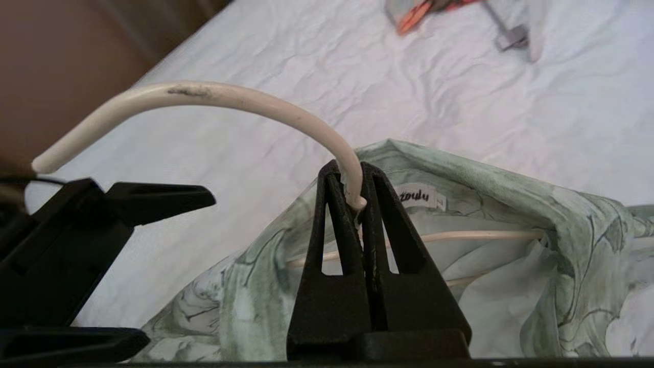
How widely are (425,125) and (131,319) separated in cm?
56.1

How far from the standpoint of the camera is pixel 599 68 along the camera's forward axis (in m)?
0.509

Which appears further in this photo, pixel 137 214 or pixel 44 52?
pixel 44 52

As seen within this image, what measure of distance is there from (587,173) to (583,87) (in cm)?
15.3

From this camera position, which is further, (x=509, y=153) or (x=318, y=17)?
(x=318, y=17)

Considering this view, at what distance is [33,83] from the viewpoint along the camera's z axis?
1263 mm

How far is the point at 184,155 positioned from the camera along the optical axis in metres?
0.620

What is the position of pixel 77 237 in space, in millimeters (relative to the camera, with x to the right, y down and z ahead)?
(-145, 30, 187)

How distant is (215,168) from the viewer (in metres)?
0.591

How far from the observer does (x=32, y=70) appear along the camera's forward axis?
1.239 meters

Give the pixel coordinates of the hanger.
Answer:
(215, 100)

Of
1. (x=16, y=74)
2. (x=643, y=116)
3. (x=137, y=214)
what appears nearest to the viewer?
(x=137, y=214)

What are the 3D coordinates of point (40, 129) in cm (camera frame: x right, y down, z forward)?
(-119.4, -23.2, 134.7)

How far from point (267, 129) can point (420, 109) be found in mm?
274

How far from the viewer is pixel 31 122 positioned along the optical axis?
1.317 metres

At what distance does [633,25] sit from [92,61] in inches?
69.12

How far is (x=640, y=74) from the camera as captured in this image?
48.9 cm

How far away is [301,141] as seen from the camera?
1.886 ft
